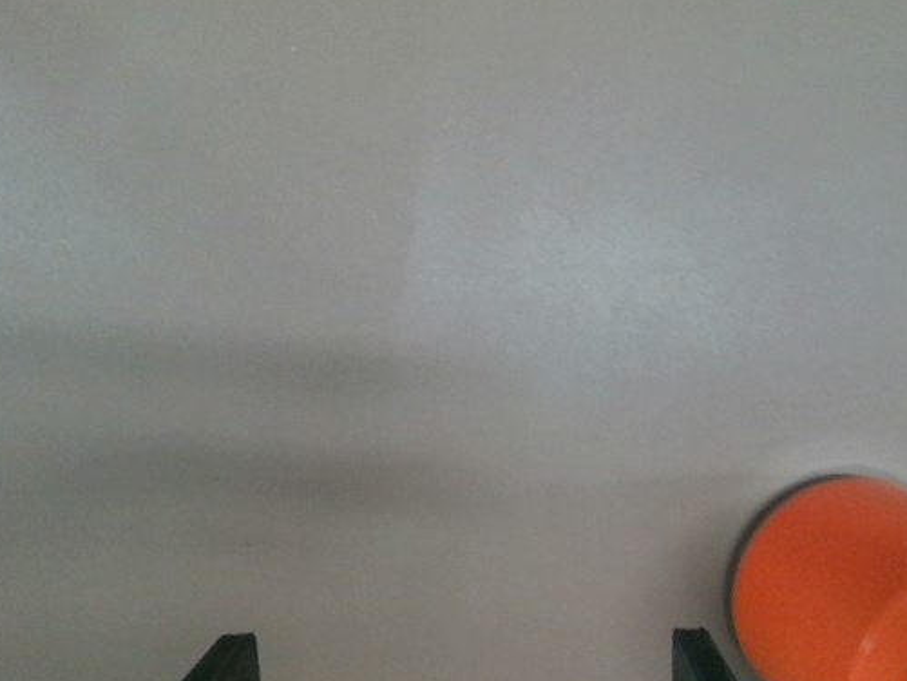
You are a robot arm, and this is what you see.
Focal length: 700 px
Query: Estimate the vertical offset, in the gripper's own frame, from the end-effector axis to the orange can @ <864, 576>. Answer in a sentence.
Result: The gripper's vertical error to the orange can @ <864, 576>, expressed in its own frame, is 3.1 in down.
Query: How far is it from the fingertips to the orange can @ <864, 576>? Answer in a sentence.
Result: Right now, the orange can @ <864, 576> is 12.7 in from the gripper tips.
